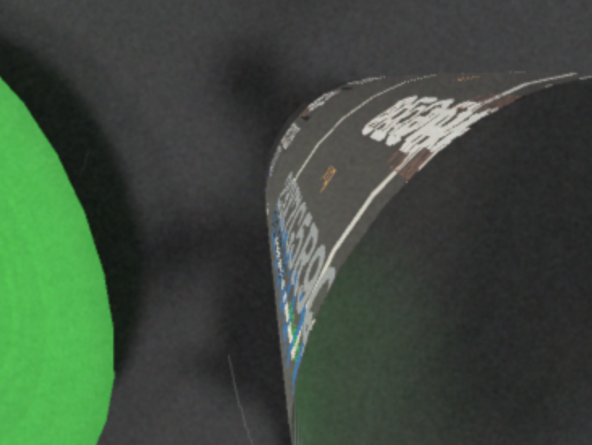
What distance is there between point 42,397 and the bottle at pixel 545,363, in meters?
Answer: About 0.136 m.
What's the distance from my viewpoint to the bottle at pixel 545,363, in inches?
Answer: About 0.5 in.
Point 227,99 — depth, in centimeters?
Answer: About 11.2 cm.
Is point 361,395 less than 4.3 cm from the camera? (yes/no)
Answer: Yes.
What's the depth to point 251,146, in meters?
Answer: About 0.116 m.
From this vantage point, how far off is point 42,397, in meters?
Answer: About 0.117 m.
